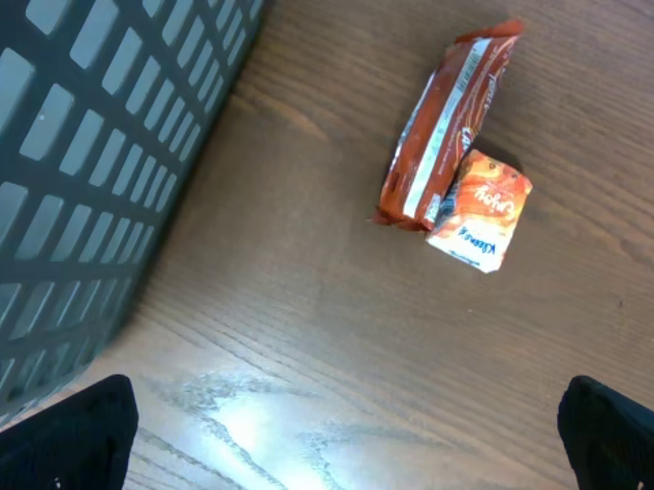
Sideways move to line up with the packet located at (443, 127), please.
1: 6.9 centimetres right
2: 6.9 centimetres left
1
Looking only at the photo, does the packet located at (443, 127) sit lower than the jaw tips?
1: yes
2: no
2
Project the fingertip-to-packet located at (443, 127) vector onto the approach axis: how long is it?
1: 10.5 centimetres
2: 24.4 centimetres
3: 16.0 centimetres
2
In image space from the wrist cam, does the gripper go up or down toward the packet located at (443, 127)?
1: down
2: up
2
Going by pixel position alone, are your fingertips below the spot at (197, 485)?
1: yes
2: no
2
